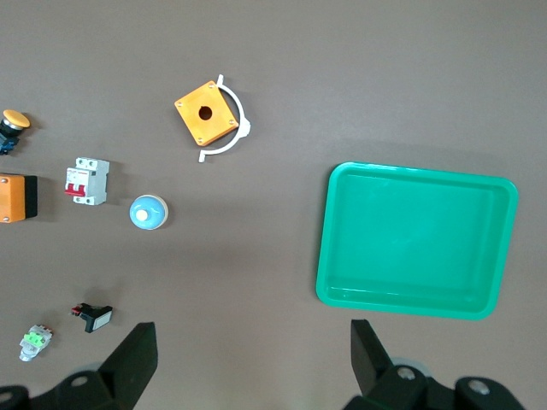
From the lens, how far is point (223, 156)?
0.592 metres

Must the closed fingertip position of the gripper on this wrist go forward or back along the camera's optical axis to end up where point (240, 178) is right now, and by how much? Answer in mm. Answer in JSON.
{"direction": "forward", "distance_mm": 434}

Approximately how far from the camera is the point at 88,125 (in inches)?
23.09

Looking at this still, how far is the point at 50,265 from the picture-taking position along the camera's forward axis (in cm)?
62.5

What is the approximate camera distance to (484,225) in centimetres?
60.3

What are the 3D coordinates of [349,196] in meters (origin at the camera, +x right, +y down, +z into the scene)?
(0.133, -0.017, 0.597)

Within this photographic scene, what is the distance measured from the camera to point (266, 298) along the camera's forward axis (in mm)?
630

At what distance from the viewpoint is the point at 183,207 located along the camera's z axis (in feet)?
1.988

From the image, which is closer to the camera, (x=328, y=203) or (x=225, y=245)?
(x=328, y=203)

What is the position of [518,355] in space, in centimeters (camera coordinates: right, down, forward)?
(47.5, 29.3, 64.1)

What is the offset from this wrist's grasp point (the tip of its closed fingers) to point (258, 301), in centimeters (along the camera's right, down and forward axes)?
(-2.1, 12.3, 46.8)

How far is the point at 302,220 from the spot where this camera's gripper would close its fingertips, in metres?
0.449

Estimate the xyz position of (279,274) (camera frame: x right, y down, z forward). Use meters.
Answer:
(0.008, 0.128, 0.623)

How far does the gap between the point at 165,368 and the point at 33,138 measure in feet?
1.639

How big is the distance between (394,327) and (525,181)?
359 millimetres

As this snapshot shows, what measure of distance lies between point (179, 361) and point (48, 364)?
0.864ft

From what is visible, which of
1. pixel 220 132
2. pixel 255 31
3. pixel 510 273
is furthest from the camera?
pixel 510 273

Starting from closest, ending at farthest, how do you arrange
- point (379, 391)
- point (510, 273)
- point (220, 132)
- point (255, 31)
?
point (379, 391) → point (220, 132) → point (255, 31) → point (510, 273)

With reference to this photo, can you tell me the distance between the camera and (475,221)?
0.602m

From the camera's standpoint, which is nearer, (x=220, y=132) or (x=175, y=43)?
(x=220, y=132)

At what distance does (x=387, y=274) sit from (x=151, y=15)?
0.621 m

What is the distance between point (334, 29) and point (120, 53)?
371 mm

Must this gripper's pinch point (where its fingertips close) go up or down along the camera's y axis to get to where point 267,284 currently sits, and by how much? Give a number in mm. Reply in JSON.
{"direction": "down", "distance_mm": 89}

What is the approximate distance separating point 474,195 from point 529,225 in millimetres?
121

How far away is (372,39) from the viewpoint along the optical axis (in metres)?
0.560

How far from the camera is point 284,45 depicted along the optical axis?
0.563 meters

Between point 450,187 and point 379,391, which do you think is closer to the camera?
point 379,391
